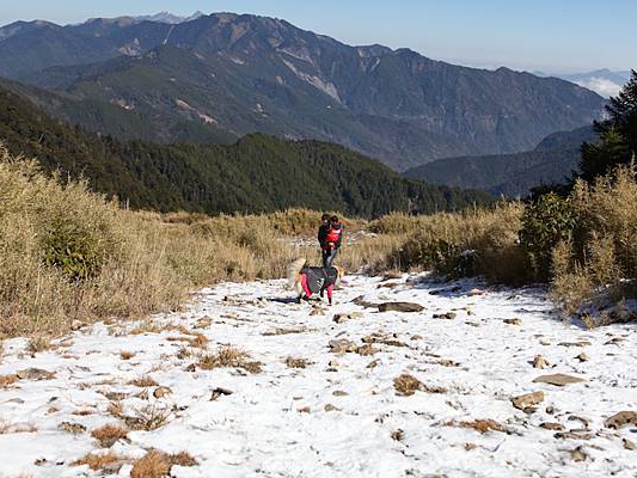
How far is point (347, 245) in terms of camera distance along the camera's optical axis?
1710 cm

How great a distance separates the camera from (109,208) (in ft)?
33.5

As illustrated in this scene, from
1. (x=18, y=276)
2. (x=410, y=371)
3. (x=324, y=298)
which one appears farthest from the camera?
(x=324, y=298)

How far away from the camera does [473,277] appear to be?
34.7 ft

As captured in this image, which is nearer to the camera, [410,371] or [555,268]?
[410,371]

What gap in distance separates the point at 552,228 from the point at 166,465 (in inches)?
308

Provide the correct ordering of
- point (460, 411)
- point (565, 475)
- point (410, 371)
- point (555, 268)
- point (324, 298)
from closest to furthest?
point (565, 475) < point (460, 411) < point (410, 371) < point (555, 268) < point (324, 298)

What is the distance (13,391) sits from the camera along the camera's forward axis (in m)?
4.34

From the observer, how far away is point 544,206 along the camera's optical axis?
31.7 ft

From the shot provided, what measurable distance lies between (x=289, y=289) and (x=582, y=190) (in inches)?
224

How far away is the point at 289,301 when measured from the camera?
31.6 ft

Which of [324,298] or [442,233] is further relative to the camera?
[442,233]

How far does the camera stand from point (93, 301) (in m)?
7.51

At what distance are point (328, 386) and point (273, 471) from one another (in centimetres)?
162

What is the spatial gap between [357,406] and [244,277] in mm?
8439

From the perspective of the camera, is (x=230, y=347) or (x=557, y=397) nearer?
(x=557, y=397)

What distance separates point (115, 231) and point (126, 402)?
583cm

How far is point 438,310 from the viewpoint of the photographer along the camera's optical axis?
8385 millimetres

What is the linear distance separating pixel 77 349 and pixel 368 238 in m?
13.7

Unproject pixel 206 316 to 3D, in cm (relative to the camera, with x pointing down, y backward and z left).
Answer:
(109, -786, 159)

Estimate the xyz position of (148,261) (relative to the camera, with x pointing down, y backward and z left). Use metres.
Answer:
(0.37, -9.27, 2.83)

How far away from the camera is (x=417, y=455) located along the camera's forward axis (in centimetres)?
354

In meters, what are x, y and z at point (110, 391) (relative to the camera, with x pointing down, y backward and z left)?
(1.24, -4.54, 1.70)
